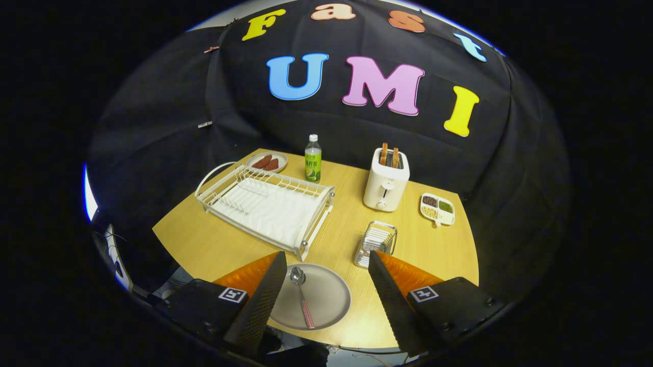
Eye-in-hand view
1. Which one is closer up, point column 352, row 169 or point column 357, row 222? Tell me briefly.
Point column 357, row 222.
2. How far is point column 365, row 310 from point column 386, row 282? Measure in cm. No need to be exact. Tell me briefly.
~28 cm
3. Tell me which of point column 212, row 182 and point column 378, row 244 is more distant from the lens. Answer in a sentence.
That would be point column 212, row 182.
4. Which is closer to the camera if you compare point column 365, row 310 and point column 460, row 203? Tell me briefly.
Closer: point column 365, row 310
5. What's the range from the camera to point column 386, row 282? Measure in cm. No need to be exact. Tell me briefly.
9 cm from the camera.
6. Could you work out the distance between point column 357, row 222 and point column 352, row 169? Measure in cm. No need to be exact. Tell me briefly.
Roughly 35 cm.
